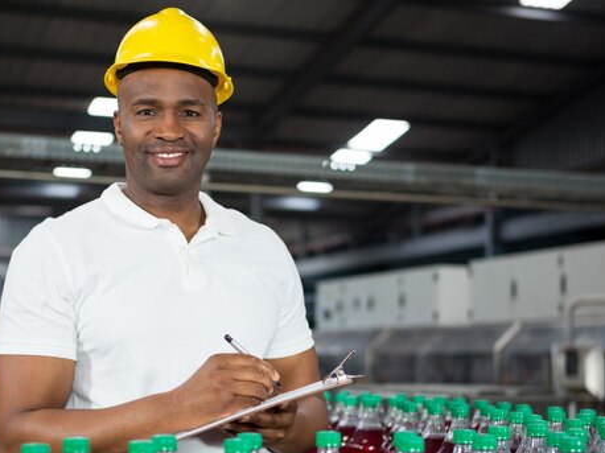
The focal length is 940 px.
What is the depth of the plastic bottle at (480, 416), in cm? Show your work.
Endpoints: (485, 398), (476, 430)
True span ≈ 6.9 cm
Span in the image = sqrt((485 - 476)^2 + (430 - 398)^2) = 33 px
Distance from the camera = focal length * true span / span in the image = 940 * 6.9 / 33 = 196.5 cm
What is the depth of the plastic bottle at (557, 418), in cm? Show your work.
Endpoints: (556, 405), (556, 431)
True span ≈ 4.6 cm
Span in the image = 431 - 405 = 26 px
Distance from the camera = focal length * true span / span in the image = 940 * 4.6 / 26 = 166.3 cm
